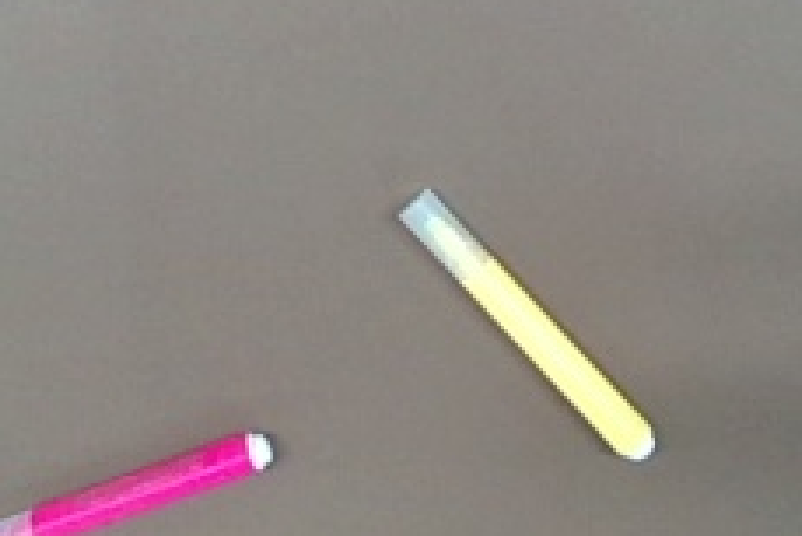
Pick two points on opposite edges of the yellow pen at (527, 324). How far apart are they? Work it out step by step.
Real span ~ 13.3 cm
Opposite edges: (411, 200), (648, 454)
Apparent span = sqrt((648 - 411)**2 + (454 - 200)**2) = 347 px
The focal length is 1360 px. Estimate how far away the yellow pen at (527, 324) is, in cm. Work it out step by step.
Depth = focal length * real span / apparent span = 1360 * 13.3 / 347 = 52.1 cm
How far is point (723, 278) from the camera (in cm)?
51.4
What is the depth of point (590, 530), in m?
0.53
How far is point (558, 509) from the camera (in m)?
0.53
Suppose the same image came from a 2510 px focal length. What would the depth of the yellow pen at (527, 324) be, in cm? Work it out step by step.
Depth = focal length * real span / apparent span = 2510 * 13.3 / 347 = 96.2 cm
